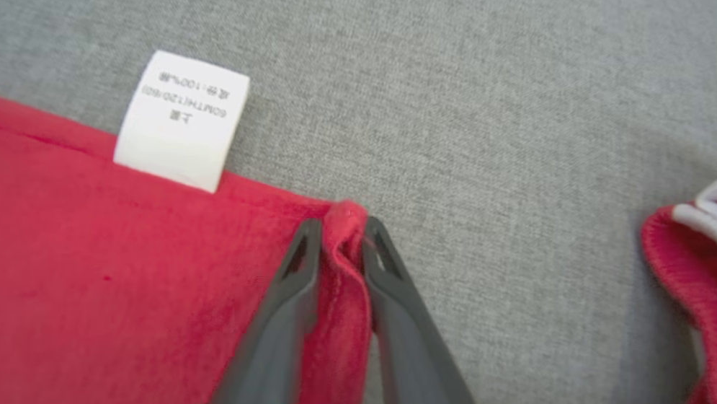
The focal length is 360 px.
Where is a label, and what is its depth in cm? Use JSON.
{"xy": [184, 122], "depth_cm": 8.8}
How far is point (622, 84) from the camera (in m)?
0.134
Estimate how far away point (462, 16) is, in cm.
12.9
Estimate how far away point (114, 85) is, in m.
0.101
